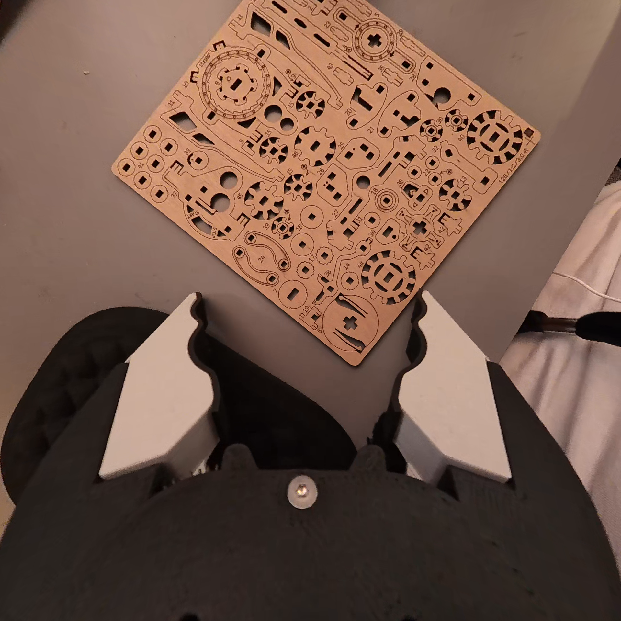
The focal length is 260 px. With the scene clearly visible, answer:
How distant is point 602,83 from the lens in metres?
0.146

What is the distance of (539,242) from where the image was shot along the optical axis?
0.145 meters

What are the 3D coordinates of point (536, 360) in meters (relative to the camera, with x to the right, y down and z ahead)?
(0.123, 0.027, 0.142)

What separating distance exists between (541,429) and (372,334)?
0.086 metres

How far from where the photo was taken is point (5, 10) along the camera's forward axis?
155mm

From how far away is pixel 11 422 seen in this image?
13.4cm

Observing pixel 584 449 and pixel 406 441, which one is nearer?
pixel 406 441

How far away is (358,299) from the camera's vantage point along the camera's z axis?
14.6cm

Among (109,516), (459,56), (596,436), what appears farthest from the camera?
(459,56)

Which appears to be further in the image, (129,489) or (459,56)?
(459,56)

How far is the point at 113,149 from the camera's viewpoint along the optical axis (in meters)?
0.152

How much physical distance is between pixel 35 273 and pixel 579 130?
1.052ft

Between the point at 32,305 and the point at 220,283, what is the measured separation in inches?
4.37

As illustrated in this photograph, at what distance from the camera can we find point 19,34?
0.507 ft

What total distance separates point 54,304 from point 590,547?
22.9 centimetres

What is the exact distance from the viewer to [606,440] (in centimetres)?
12.4

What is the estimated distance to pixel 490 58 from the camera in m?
0.147

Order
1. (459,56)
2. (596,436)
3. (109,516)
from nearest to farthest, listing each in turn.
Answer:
(109,516)
(596,436)
(459,56)

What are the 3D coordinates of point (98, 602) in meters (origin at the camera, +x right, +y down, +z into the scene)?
(-0.031, 0.043, 0.038)

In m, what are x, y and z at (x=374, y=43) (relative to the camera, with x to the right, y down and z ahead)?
(0.036, -0.151, 0.147)

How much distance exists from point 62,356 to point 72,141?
0.410ft

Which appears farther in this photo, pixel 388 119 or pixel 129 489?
pixel 388 119

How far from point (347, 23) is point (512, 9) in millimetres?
94
